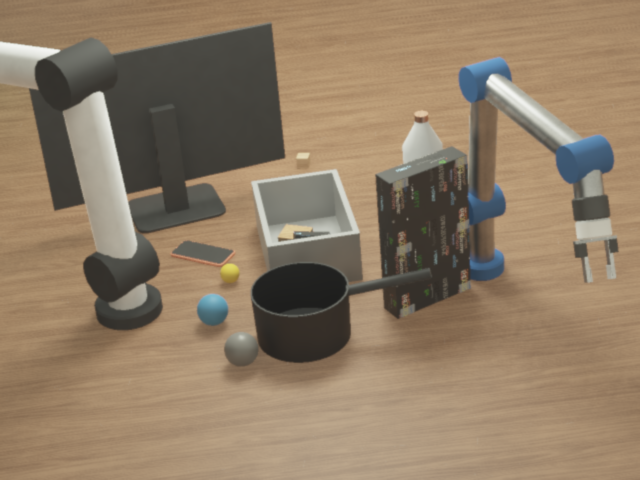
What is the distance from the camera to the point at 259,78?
10.420 feet

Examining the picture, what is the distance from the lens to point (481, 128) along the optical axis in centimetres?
270.9

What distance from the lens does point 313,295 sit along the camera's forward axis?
111.60 inches

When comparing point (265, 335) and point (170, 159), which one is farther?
point (170, 159)

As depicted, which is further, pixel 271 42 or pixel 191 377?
pixel 271 42

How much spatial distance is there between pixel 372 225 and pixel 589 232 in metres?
0.760

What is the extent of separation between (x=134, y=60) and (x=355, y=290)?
2.592ft

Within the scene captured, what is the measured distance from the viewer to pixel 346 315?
2704mm

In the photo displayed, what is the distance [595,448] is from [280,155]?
1216 mm

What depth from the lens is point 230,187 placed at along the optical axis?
131.77 inches

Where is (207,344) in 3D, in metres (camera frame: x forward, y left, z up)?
(2.772, 0.232, -0.215)

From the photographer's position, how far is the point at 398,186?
264.5 centimetres

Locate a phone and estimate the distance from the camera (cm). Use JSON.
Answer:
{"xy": [203, 253], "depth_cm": 306.9}

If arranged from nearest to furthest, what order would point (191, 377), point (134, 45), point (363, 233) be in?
point (191, 377) < point (363, 233) < point (134, 45)

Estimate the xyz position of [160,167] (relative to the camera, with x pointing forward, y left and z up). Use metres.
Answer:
(3.171, 0.376, 0.171)

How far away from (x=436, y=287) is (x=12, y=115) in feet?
5.138

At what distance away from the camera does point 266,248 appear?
2.894 metres

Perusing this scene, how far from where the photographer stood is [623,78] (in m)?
3.710
